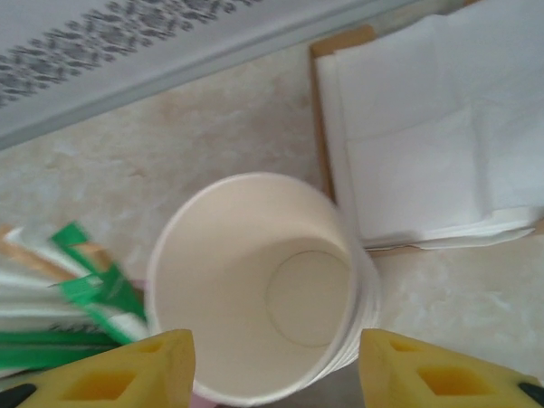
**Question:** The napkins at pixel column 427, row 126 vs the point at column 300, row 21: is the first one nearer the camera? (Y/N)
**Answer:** Y

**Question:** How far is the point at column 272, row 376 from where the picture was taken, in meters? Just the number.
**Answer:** 0.154

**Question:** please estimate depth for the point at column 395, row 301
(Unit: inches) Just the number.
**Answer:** 12.1

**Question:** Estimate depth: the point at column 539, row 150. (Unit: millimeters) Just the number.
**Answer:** 251

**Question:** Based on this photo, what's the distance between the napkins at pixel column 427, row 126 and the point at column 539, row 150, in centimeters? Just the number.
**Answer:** 8.2

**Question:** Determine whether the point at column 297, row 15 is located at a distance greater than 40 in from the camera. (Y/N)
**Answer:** N

